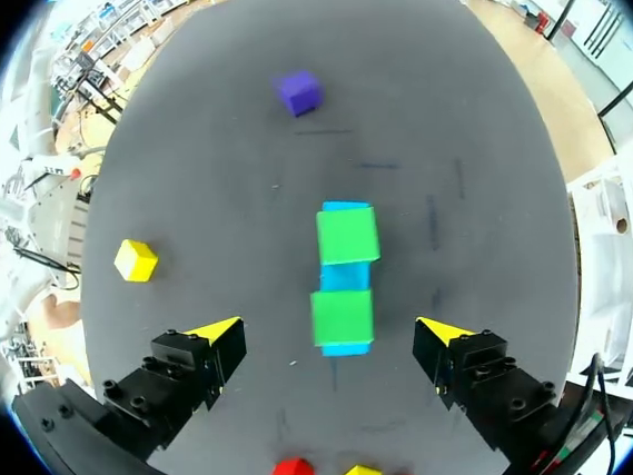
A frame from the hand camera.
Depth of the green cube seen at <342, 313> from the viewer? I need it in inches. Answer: 4.8 in
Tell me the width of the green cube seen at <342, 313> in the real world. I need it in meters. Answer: 0.032 m
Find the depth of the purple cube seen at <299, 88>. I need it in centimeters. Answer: 18.1 cm
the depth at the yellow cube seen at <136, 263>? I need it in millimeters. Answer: 156 mm
